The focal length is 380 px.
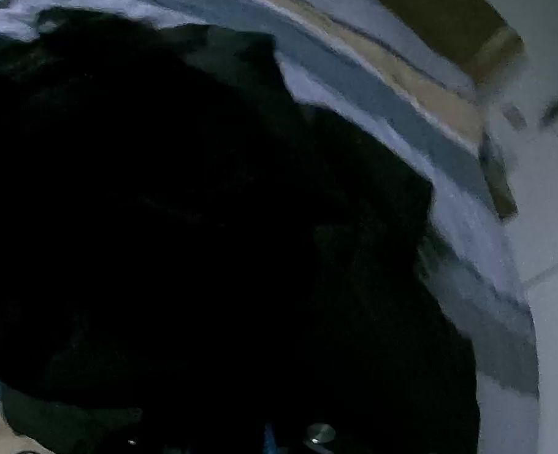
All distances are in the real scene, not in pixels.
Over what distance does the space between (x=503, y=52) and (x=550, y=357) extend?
4.381ft

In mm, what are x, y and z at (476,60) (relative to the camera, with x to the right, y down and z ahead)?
(935, -785, 1462)

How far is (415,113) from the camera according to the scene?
3.691 feet

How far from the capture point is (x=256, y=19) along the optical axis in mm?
872

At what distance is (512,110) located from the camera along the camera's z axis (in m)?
1.677

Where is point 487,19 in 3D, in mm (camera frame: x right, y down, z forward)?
(953, -939, 1313)

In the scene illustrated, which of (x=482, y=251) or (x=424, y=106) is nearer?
(x=482, y=251)

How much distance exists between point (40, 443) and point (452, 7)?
184.2 centimetres

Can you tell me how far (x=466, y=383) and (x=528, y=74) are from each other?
5.882 ft

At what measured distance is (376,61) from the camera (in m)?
1.172

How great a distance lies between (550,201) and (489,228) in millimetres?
923

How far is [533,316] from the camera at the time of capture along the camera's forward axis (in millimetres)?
1366

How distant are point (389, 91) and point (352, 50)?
0.181 metres

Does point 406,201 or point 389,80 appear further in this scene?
point 389,80

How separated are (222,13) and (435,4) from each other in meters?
1.061

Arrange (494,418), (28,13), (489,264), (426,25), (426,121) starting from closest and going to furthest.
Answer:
(28,13) < (494,418) < (489,264) < (426,121) < (426,25)

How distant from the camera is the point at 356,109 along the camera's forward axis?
0.854 m

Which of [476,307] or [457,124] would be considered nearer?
[476,307]

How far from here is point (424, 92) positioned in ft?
4.115

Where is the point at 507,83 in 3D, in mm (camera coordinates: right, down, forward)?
(1181, -748, 1573)

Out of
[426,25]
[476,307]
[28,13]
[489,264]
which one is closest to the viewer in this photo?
[28,13]

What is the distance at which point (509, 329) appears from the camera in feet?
2.380

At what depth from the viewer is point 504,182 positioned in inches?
69.53
